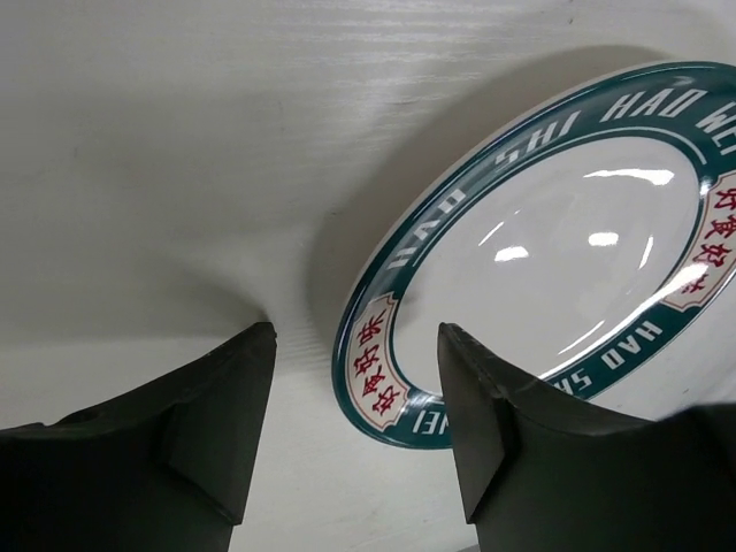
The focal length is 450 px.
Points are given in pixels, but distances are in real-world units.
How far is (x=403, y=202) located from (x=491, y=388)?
0.06 meters

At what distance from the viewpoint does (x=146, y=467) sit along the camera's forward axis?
0.215 feet

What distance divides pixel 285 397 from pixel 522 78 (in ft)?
0.44

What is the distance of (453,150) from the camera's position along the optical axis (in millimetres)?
123

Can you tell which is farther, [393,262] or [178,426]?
[393,262]

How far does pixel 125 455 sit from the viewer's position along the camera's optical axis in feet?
0.20

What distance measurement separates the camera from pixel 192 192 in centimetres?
10.7

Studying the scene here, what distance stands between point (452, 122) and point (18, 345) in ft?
0.42

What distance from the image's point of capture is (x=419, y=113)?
0.11 m

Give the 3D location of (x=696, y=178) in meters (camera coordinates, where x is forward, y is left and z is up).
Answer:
(0.161, -0.117, 0.037)

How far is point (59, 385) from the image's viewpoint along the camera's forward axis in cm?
13.3

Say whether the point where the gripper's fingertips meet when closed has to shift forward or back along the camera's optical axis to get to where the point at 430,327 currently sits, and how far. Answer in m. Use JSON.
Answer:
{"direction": "forward", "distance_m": 0.020}

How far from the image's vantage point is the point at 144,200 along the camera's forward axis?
0.342 feet

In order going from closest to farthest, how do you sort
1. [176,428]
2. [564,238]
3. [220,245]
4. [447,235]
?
1. [176,428]
2. [220,245]
3. [447,235]
4. [564,238]

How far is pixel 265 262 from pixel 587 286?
0.14 m

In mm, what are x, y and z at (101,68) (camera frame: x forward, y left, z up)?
(84, 51, 41)

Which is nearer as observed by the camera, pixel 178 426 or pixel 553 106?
pixel 178 426

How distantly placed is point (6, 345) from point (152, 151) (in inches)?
2.73

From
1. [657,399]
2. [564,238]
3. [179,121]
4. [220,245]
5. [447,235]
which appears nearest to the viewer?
[179,121]

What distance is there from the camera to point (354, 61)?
0.325 feet

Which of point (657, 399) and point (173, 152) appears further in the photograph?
point (657, 399)

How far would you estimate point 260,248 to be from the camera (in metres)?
0.12

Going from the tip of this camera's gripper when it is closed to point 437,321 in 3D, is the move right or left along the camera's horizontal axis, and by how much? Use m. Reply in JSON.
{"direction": "right", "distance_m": 0.031}

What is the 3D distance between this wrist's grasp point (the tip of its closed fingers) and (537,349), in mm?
103

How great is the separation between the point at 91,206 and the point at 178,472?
63 mm

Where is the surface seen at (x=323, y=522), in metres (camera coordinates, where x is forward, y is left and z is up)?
(0.273, 0.029, -0.147)

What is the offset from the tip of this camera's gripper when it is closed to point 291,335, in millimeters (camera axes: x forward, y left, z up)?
(2, 21, -1)
